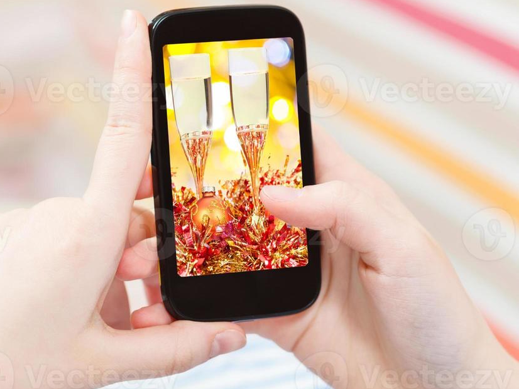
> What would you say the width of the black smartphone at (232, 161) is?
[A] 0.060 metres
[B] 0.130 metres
[A]
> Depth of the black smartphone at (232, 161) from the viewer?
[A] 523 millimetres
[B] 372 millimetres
[B]
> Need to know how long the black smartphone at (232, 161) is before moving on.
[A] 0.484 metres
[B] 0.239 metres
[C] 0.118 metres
[C]
